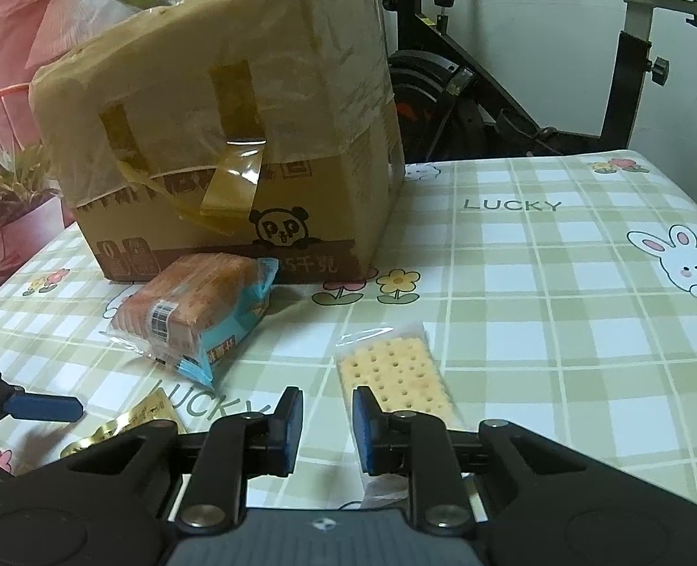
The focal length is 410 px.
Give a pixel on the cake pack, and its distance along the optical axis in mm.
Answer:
(198,310), 241 mm

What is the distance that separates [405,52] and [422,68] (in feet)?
0.25

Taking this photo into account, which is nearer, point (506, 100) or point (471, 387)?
point (471, 387)

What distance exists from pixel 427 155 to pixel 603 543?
1.12 metres

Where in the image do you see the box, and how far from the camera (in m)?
(227, 121), 0.247 m

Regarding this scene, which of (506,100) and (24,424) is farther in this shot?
(506,100)

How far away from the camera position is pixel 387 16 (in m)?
1.24

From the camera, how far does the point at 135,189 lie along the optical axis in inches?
11.91

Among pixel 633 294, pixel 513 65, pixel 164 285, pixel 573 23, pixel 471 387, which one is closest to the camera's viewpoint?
pixel 471 387

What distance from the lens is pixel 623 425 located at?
16.1 cm

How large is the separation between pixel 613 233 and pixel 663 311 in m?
0.10

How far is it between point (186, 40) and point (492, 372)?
0.27 m

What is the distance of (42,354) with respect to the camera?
1.026ft

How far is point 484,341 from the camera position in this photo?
0.753ft

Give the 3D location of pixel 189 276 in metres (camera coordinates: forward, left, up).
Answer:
(0.278, 0.111, 0.005)

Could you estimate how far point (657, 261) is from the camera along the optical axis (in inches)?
9.74

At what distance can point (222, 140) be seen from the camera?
25.6 centimetres

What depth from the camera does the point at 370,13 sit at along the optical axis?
30.7 centimetres

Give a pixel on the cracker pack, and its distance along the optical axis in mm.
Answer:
(394, 372), 200 mm

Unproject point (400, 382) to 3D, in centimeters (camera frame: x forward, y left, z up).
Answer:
(19.4, -2.5, -4.7)

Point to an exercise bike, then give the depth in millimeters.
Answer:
(494,88), 848 millimeters
